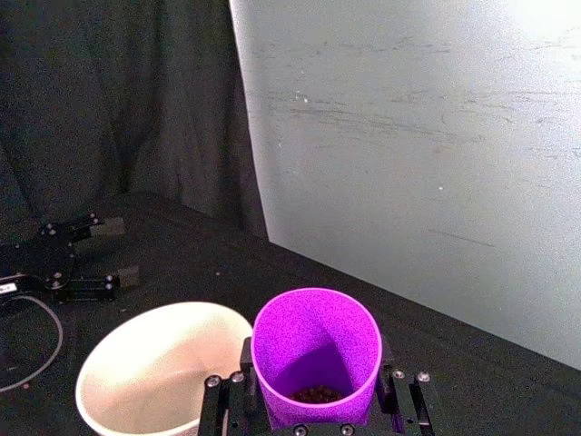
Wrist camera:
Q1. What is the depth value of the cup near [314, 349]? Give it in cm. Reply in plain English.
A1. Relative to the camera, the cup near [314, 349] sits at a depth of 16.9 cm.

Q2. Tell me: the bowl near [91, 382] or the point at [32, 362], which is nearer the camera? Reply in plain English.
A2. Between the bowl near [91, 382] and the point at [32, 362], the lens is nearest to the bowl near [91, 382].

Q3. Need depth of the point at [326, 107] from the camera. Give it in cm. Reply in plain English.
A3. The z-distance from the camera to the point at [326, 107] is 78.6 cm.

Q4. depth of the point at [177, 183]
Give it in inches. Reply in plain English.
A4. Seen from the camera, the point at [177, 183] lies at a depth of 36.0 in.

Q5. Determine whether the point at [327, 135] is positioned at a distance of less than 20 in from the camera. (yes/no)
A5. No

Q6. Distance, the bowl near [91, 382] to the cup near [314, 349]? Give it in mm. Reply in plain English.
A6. The straight-line distance between the bowl near [91, 382] and the cup near [314, 349] is 200 mm.

